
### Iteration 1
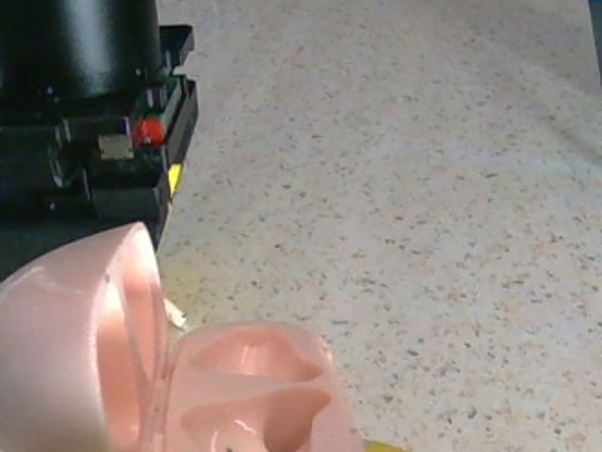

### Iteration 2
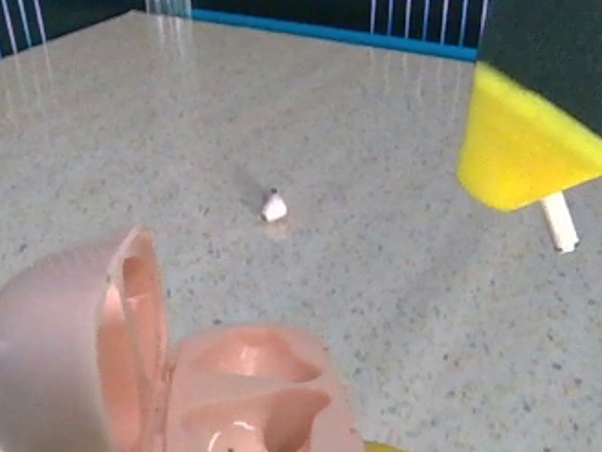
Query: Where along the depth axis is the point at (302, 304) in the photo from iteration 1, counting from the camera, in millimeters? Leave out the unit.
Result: 283
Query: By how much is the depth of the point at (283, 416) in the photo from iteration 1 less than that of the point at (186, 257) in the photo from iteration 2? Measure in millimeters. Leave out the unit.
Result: 292
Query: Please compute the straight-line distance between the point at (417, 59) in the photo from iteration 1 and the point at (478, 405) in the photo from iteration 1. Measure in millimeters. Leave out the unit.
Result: 279
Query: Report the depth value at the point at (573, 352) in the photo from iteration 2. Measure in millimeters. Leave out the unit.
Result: 305
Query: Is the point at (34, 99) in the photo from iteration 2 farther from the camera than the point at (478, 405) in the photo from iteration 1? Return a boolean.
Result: True
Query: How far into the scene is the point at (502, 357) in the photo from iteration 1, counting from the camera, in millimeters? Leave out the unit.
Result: 261
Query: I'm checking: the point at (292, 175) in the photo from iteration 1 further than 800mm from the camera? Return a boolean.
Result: False
